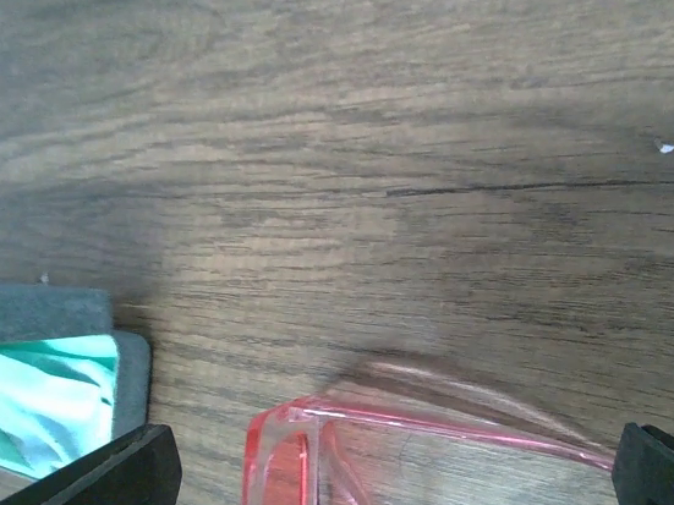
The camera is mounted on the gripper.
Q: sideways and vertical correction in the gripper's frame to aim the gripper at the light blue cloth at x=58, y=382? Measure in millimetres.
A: left 149, then down 57
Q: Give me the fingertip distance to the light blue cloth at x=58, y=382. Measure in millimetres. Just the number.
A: 187
